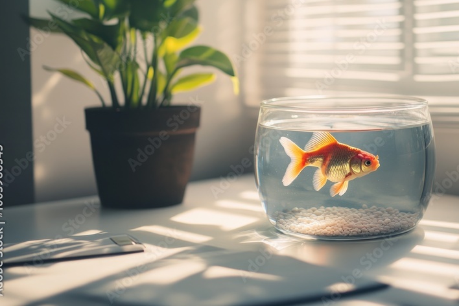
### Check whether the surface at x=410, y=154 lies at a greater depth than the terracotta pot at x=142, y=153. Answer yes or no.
no

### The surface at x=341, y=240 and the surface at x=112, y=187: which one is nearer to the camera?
From the camera's viewpoint, the closer of the surface at x=341, y=240 and the surface at x=112, y=187 is the surface at x=341, y=240.

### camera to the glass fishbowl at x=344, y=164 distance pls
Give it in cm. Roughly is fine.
The depth of the glass fishbowl at x=344, y=164 is 89 centimeters.

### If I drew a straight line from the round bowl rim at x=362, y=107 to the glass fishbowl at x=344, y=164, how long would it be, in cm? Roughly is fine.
The distance from the round bowl rim at x=362, y=107 to the glass fishbowl at x=344, y=164 is 10 centimeters.

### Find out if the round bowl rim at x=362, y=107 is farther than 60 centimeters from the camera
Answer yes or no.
yes

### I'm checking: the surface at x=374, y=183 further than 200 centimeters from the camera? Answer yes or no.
no

